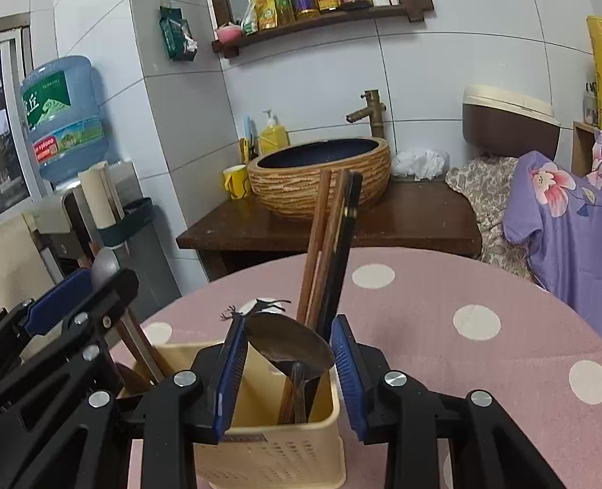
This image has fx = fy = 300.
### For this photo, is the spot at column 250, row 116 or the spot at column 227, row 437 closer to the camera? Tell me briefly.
Looks like the spot at column 227, row 437.

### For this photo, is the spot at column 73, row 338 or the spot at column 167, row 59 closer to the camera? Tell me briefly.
Looks like the spot at column 73, row 338.

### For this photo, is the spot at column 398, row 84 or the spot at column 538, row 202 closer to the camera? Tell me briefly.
Looks like the spot at column 538, row 202.

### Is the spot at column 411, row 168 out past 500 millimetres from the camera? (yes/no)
yes

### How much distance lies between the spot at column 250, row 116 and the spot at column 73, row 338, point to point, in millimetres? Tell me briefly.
1083 millimetres or so.

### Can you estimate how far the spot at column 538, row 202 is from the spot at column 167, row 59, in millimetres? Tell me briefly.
About 1026 millimetres, straight-line.

